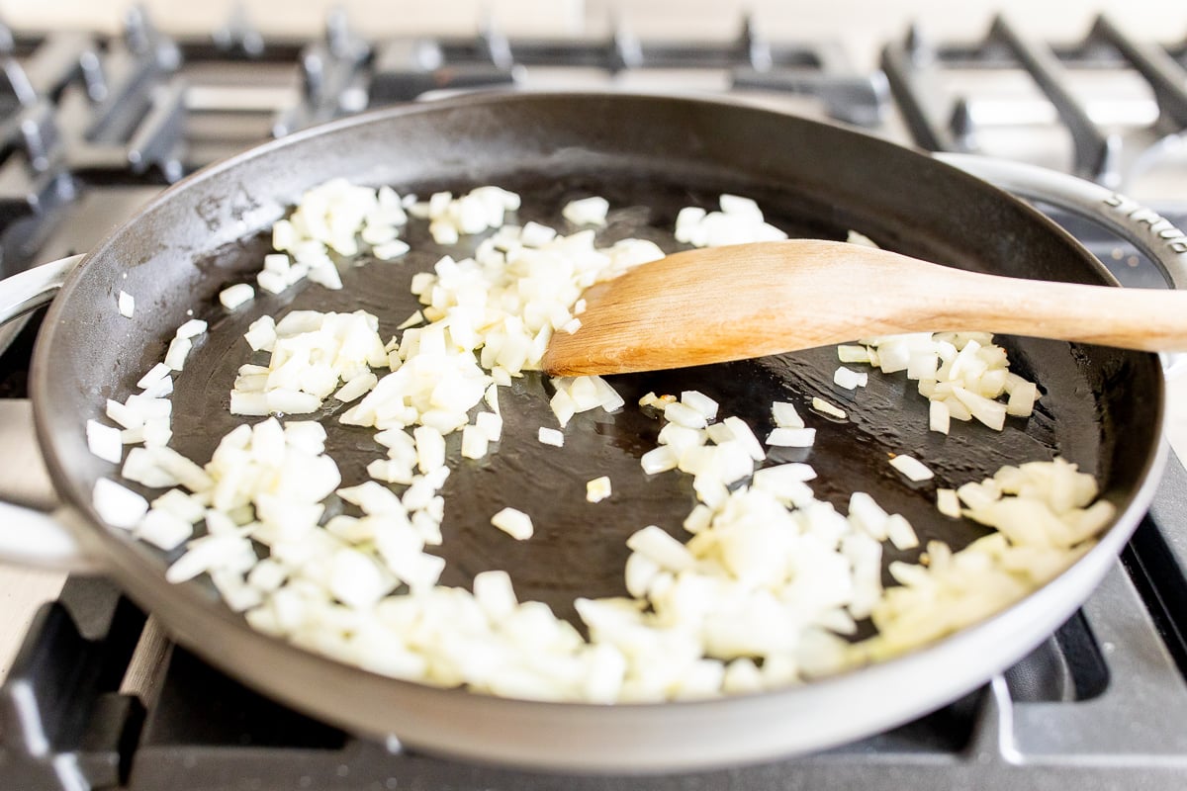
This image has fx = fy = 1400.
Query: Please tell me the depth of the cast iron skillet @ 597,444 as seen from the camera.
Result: 14.6 inches
